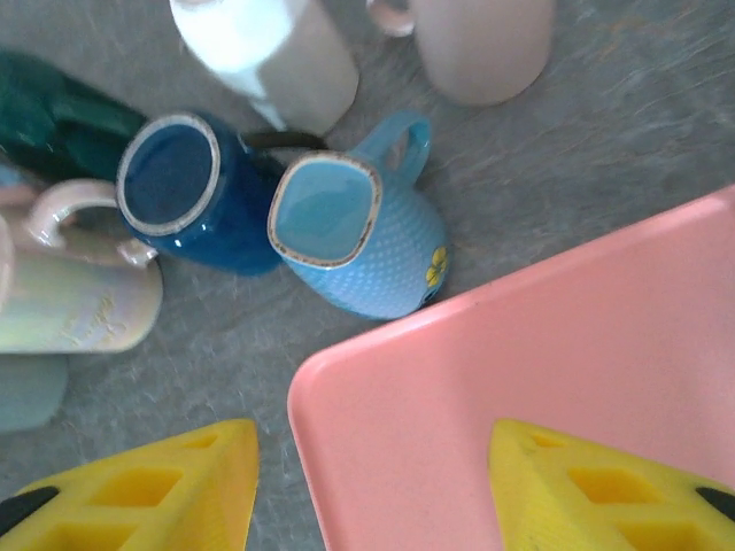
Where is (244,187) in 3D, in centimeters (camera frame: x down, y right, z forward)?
(-4.6, -7.1, 24.7)

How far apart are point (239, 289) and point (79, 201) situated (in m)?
0.111

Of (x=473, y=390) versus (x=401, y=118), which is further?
(x=473, y=390)

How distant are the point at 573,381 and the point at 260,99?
0.803 ft

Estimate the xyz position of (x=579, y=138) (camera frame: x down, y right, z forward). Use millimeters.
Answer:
(-79, 123, 265)

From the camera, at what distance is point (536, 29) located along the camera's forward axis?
23.9 centimetres

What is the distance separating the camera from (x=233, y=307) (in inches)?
12.55

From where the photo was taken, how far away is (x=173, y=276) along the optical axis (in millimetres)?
340

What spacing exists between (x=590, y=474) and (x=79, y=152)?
0.354 metres

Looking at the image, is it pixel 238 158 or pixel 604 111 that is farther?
pixel 604 111

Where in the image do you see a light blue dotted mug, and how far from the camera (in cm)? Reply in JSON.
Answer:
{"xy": [368, 241], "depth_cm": 18.4}

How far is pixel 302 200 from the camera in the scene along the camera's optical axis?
197 millimetres

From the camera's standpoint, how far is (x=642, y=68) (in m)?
0.261

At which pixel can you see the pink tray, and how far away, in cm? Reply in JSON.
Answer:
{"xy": [551, 380], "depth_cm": 24.6}

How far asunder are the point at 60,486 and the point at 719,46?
34.2 centimetres

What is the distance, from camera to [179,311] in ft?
1.092

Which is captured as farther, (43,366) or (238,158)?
(43,366)

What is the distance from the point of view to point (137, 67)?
0.390 metres

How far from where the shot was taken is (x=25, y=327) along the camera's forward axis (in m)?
0.256
